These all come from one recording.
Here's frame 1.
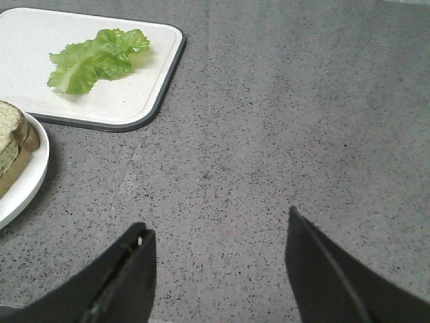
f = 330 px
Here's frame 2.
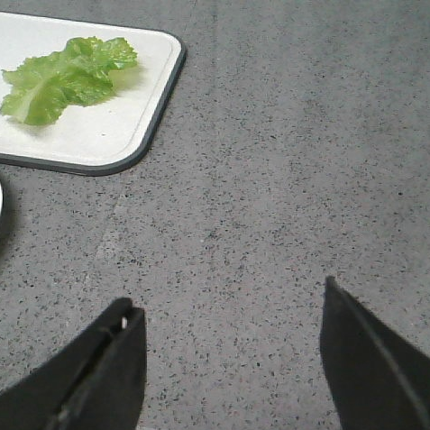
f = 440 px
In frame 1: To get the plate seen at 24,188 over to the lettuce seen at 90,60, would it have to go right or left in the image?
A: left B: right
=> B
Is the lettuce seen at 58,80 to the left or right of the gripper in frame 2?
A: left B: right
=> A
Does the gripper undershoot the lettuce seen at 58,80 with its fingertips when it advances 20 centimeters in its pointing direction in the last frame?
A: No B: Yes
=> B
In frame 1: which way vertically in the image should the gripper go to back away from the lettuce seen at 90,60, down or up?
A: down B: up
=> A
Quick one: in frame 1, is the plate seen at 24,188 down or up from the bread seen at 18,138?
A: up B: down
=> B
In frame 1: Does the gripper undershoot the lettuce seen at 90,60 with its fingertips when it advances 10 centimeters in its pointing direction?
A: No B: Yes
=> B
